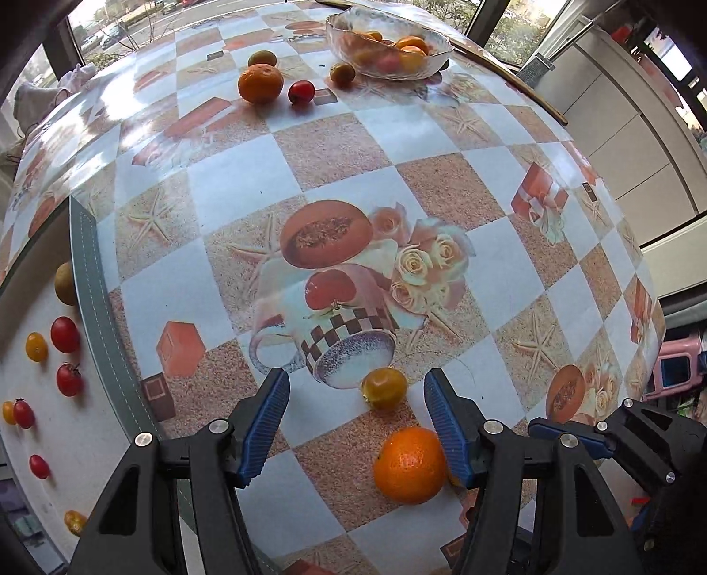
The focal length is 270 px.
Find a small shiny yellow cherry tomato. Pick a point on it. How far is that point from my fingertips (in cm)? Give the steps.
Where the fingertips would meet: pixel (355, 373), depth ≈ 13.1 cm
Small shiny yellow cherry tomato: pixel (385, 388), depth ≈ 11.8 cm
Ahead = object depth - fingertip depth = 11.8 - 13.1 = -1.3 cm
Right of the fingertips ≈ 1.3 cm
Down from the fingertips ≈ 0.4 cm
Straight-line distance = sqrt(ahead^2 + right^2 + down^2) = sqrt((-1.3)^2 + 1.3^2 + 0.4^2) = 1.9 cm
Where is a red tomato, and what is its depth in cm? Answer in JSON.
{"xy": [302, 92], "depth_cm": 15.7}
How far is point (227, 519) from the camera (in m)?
0.04
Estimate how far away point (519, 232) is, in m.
0.17
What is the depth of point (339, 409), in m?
0.13
